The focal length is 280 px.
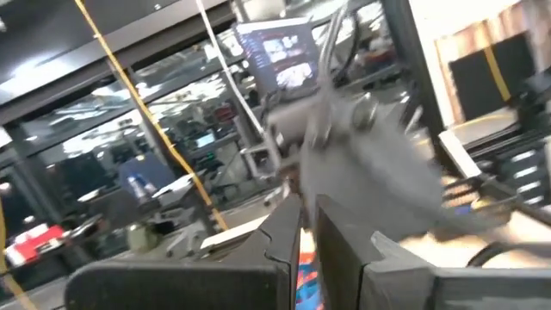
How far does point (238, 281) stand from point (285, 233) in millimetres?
37

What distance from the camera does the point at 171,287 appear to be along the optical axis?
0.118ft

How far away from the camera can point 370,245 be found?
2.60 inches

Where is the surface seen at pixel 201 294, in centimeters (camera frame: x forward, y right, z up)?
(3.6, -1.0, -1.8)

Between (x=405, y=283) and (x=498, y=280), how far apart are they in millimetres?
12

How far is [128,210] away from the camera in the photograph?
193.3 cm

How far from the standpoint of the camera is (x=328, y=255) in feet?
0.277

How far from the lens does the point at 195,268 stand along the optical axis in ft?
0.116

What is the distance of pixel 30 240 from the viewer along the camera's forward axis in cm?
169.6

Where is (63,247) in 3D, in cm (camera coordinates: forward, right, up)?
(174.7, -135.9, -57.1)

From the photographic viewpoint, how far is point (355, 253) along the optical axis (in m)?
0.063

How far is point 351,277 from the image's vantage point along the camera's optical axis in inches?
2.59

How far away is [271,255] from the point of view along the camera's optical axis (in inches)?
2.42

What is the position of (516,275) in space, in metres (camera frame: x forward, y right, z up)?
(0.035, 0.030, -0.015)
